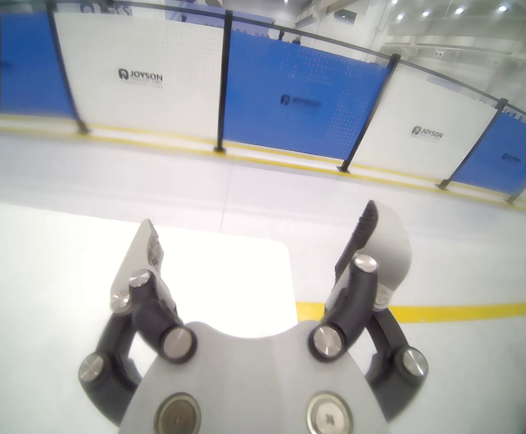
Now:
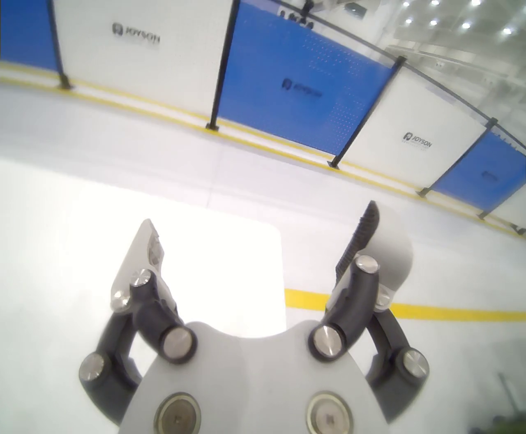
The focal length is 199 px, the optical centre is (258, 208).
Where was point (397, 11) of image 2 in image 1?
[387, 9]
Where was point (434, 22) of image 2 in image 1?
[426, 13]
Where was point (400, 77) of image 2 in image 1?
[397, 74]
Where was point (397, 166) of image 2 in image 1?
[411, 162]
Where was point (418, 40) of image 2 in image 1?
[413, 34]
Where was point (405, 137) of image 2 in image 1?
[413, 131]
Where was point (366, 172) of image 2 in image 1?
[378, 172]
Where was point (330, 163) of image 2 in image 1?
[340, 168]
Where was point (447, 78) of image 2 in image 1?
[447, 67]
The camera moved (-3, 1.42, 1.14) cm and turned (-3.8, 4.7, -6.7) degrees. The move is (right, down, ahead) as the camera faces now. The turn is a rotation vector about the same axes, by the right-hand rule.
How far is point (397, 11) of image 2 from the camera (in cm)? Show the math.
Match in image 1: (387, 9)
Lens distortion: too large to triangulate
Estimated depth ≈ 155.8 cm
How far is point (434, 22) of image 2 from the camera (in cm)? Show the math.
Match in image 1: (426, 13)
Lens distortion: too large to triangulate
Estimated depth ≈ 159.7 cm
